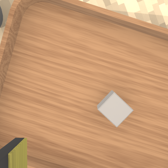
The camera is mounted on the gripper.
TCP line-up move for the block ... right by 2.2 cm; up by 1.0 cm
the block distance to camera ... 18.5 cm
